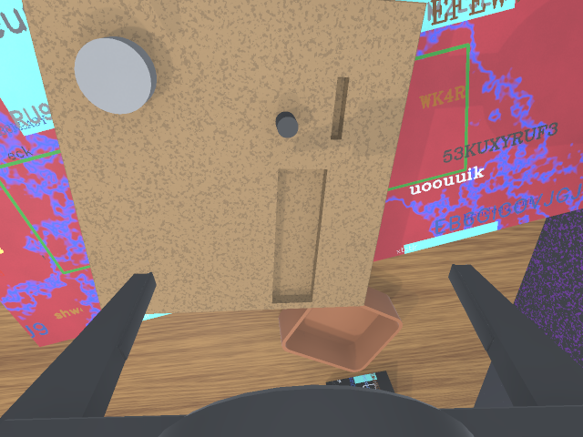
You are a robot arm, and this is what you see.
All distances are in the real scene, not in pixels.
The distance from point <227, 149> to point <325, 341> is 199 millimetres.
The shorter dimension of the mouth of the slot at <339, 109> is 5 millimetres.
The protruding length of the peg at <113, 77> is 11 millimetres.
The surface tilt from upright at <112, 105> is 90°.
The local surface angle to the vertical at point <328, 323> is 90°.
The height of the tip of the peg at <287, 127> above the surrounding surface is 10 millimetres.
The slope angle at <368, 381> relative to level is 90°.
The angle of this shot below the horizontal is 60°.
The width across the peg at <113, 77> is 28 millimetres.
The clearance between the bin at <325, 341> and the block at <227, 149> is 5 millimetres.
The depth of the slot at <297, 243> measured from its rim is 7 millimetres.
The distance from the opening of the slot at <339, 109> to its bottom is 8 millimetres.
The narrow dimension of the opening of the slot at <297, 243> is 25 millimetres.
